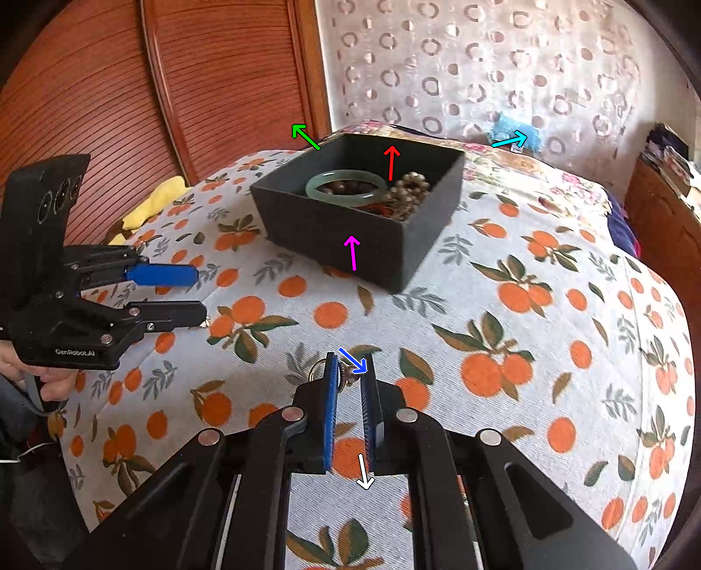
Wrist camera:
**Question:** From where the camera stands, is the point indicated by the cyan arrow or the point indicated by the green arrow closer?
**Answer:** The point indicated by the green arrow.

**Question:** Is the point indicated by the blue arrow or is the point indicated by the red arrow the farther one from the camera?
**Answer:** The point indicated by the red arrow.

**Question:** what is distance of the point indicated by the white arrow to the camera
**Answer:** 4.1in.

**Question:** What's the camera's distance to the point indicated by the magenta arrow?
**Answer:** 6.3in.

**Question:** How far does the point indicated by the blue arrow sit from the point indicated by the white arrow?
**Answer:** 2.4in.

